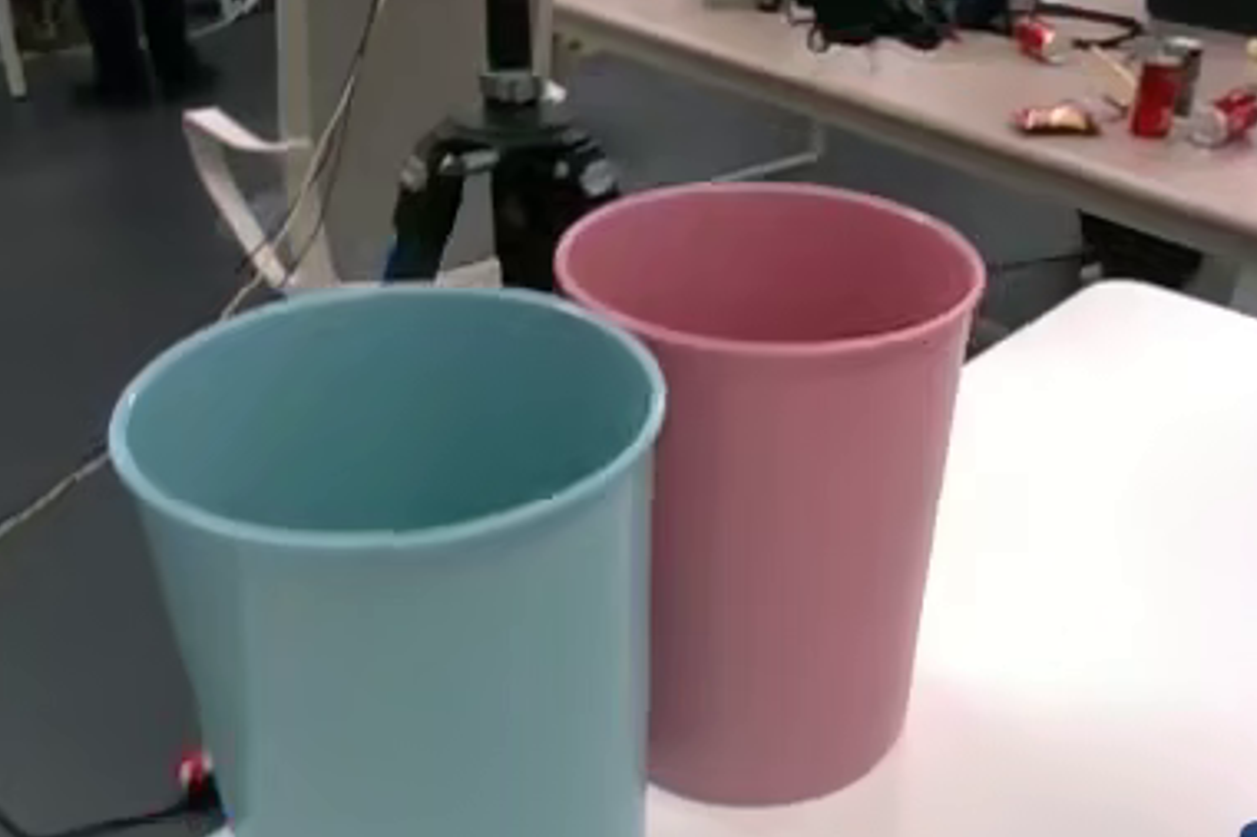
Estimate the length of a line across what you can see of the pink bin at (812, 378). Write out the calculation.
Real size ≈ 26.3 cm
Edge pixels: (755, 187), (866, 772)
Apparent size = sqrt((866 - 755)^2 + (772 - 187)^2) = 595 px
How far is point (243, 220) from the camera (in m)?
2.018
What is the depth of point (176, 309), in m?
2.926
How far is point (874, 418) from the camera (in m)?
0.460
